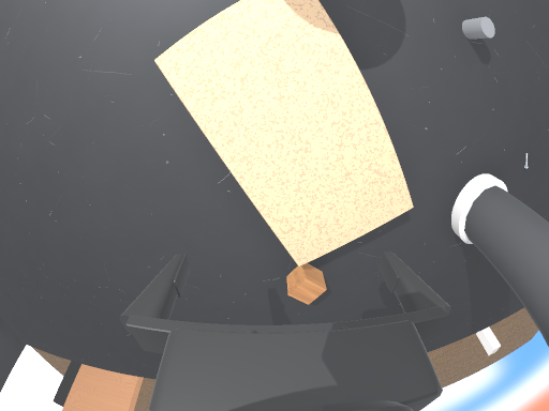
[request] distance camera the cylinder seen at (478, 28)
(in metres) A rough figure will do. Format: JSON
[reply] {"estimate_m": 0.13}
[request] Tell which is farther away: the block seen at (306, 284) or the point at (178, 115). Format: JSON
[reply] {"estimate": "block seen at (306, 284)"}
[request] In this picture, how far from the camera is the box seen at (291, 121)? (in metres) A rough figure will do. Format: JSON
[reply] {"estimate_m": 0.18}
[request] Does the camera see the point at (337, 44) at a greater distance than the point at (457, 138)? Format: JSON
[reply] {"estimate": false}
[request] Distance between the point at (457, 138) and the point at (337, 44) please
(in metres) A rough figure will do. Format: JSON
[reply] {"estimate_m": 0.16}
